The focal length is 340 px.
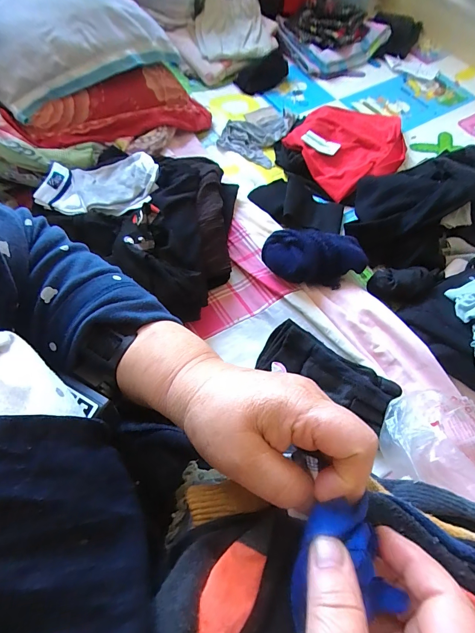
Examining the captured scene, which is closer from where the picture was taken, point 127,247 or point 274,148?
point 127,247

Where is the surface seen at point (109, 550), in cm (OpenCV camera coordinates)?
(-6.7, 12.3, 17.8)

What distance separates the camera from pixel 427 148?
2.747 feet

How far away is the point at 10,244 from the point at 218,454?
20.6cm

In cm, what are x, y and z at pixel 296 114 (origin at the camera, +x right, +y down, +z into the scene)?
(15.0, -51.8, 86.2)

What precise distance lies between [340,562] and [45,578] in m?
0.138

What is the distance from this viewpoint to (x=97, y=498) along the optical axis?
18.3 centimetres

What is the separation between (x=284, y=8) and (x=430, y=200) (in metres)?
0.917

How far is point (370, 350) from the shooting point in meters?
0.531

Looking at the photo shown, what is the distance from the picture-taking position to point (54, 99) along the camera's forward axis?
0.599 meters

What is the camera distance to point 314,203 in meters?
0.738

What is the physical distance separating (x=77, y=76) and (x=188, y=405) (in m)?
0.678

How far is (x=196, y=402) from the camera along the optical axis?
0.689 feet

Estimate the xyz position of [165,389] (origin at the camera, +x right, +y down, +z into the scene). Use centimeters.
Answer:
(-4.8, 4.9, 22.5)

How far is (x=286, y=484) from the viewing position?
189 millimetres

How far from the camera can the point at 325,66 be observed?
3.114 ft

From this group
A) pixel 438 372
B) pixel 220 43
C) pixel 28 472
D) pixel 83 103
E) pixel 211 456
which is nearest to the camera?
pixel 28 472

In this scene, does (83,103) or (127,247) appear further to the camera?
(83,103)

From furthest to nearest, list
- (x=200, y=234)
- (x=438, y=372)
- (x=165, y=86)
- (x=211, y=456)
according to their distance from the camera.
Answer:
(x=165, y=86) > (x=200, y=234) > (x=438, y=372) > (x=211, y=456)

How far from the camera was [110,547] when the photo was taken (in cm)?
17.8

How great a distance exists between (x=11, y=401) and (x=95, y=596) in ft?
0.338

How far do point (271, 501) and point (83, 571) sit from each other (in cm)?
10.0

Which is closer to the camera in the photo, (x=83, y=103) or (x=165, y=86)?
(x=83, y=103)
